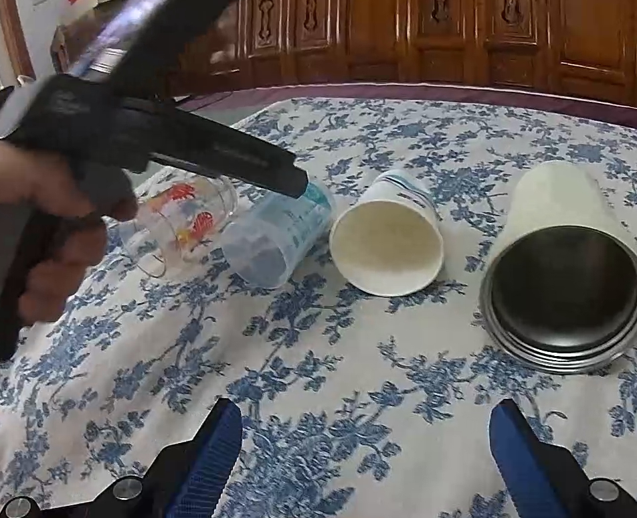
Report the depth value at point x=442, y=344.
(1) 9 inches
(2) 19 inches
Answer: (1) 9 inches
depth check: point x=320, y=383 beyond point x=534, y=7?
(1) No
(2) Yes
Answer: (1) No
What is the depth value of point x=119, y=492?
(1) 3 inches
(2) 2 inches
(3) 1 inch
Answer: (1) 3 inches
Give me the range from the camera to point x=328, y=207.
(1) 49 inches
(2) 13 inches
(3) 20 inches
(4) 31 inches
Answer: (2) 13 inches
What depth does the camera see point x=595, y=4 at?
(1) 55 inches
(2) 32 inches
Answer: (2) 32 inches
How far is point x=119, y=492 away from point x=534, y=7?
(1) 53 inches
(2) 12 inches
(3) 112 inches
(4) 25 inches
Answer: (1) 53 inches
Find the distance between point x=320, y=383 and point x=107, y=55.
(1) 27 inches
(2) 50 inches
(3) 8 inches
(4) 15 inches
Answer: (3) 8 inches
